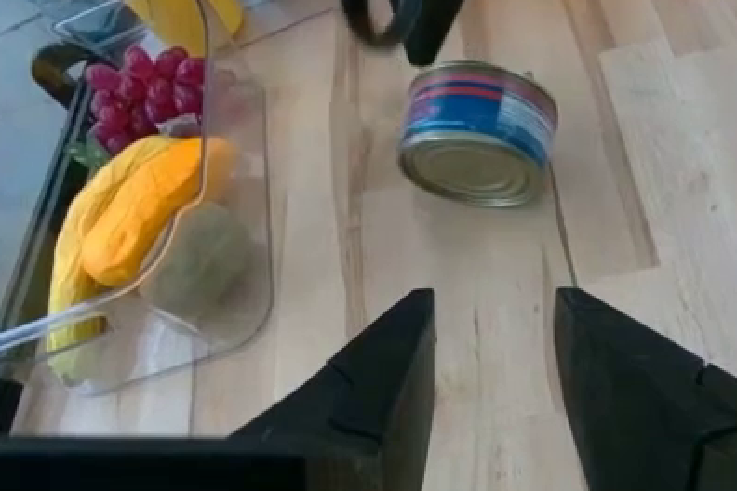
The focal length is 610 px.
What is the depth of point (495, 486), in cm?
27.9
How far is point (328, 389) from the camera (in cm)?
6.7
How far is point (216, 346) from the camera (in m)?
0.36
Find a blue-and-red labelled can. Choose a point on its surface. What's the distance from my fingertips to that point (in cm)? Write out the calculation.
Where the fingertips would meet: at (498, 310), depth ≈ 11.0 cm
Blue-and-red labelled can: at (481, 134), depth ≈ 29.0 cm
Forward = object depth - fingertip depth = 29.0 - 11.0 = 18.0 cm
Right of the fingertips ≈ 0.8 cm
Down from the fingertips ≈ -5.3 cm
Straight-line distance = √(forward² + right² + down²) = √(18.0² + 0.8² + (-5.3)²) = 18.8 cm
